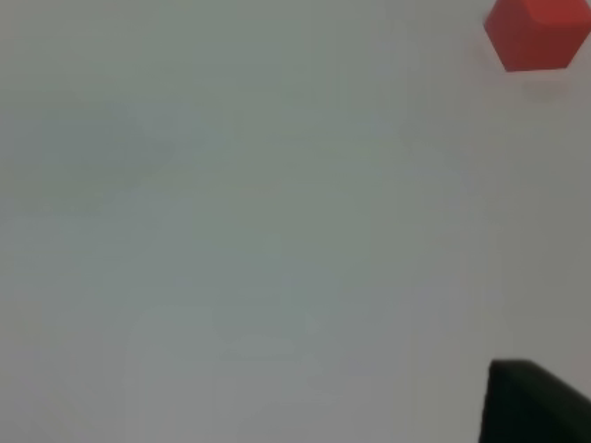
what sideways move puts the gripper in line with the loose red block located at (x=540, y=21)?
About 178 millimetres to the right.
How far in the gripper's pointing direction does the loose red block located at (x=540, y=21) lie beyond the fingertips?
It's 344 millimetres.
